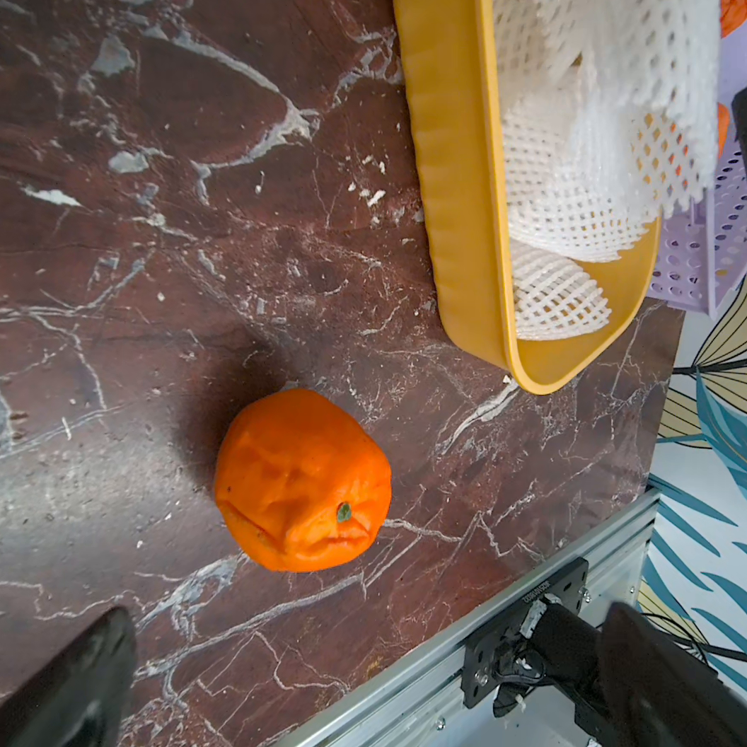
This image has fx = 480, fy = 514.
(1) In the image, going from the pink basket at pixel <704, 257> to the round orange at pixel <304, 472>, is the direction up or down?
(1) down
(2) up
Solution: 1
(2) Image-frame direction for moving the pink basket at pixel <704, 257> into line with the gripper: left or right?
(1) right
(2) left
Solution: 2
(3) gripper left or right of the round orange at pixel <304, 472>?
(1) right
(2) left
Solution: 1
